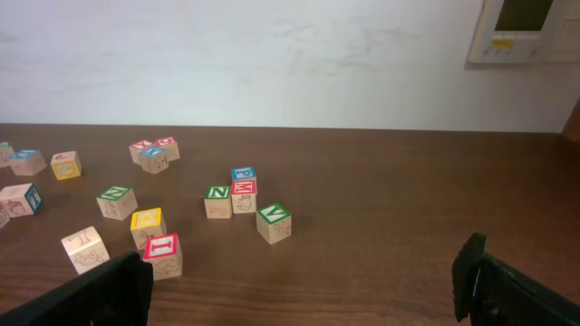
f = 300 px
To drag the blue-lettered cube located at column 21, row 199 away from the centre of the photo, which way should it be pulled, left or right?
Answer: left
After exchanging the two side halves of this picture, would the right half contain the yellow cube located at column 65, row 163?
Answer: yes
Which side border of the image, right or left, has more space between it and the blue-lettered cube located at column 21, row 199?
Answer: right
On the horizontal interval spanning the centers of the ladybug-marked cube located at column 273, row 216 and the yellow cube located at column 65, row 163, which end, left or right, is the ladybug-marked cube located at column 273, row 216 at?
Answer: right
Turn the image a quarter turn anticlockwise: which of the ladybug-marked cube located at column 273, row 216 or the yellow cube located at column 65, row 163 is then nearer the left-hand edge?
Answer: the yellow cube
